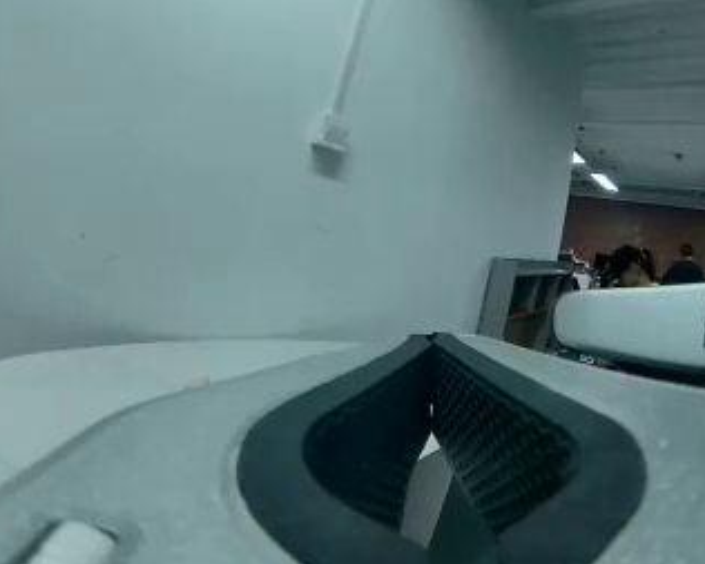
(1) Looking at this photo, what's the depth of the spot at (514, 34)?
Solution: About 4.0 ft
(2) how far away is the spot at (650, 45) from the camera in this shot
Solution: About 4.2 ft
(3) I'm checking: the spot at (648, 76) further than 3 ft from the camera?
Solution: Yep
